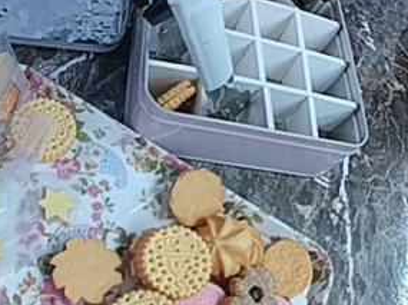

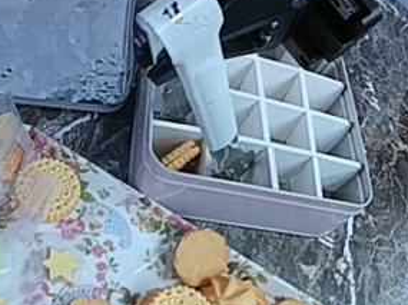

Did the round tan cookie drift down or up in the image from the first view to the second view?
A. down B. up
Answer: A.
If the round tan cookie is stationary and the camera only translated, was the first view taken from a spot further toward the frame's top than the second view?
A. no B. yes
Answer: A.
